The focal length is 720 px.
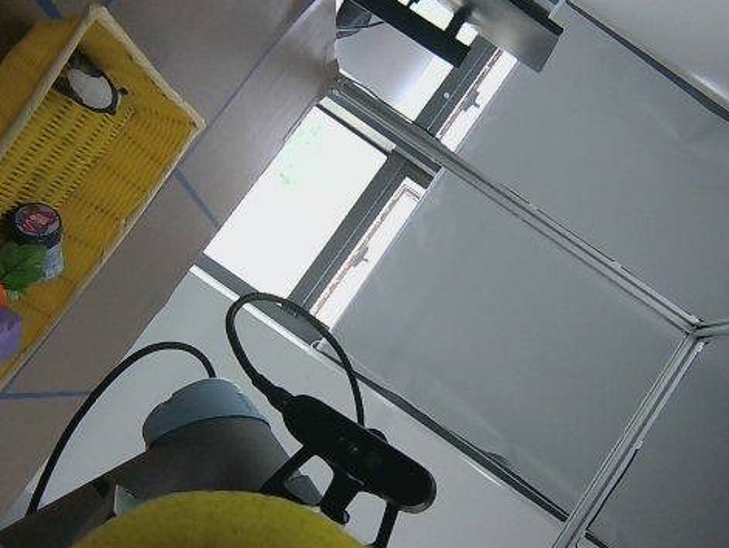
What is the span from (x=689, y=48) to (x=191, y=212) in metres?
2.347

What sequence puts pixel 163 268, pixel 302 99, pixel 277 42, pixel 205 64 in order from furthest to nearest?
pixel 302 99 > pixel 163 268 > pixel 277 42 > pixel 205 64

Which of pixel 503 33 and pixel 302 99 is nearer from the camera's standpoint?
pixel 503 33

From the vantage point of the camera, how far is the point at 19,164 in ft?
2.298

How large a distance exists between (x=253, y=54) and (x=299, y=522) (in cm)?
96.4

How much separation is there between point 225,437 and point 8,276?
15.97 inches

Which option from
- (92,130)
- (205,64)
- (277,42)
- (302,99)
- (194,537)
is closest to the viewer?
(194,537)

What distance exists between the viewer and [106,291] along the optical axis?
1115 mm

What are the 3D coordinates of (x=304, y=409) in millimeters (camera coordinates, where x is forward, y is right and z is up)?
(361, -30, -68)

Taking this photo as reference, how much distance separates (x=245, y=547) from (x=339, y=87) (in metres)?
1.406

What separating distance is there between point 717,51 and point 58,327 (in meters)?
2.613

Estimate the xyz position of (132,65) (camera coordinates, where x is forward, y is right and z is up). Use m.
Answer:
(0.664, -0.209, 0.188)

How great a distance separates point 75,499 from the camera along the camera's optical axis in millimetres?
405

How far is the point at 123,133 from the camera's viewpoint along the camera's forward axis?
0.813 m

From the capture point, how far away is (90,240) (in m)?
0.826

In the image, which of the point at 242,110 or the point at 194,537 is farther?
the point at 242,110

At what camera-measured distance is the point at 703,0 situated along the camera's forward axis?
8.261 feet

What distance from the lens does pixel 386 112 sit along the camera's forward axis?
1480 millimetres

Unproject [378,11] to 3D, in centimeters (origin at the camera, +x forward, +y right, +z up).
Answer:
(124.2, 2.4, 44.5)

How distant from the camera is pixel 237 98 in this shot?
3.611ft

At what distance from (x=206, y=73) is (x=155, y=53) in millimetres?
150

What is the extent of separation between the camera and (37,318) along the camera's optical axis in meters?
0.834

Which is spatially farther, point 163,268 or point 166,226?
point 163,268
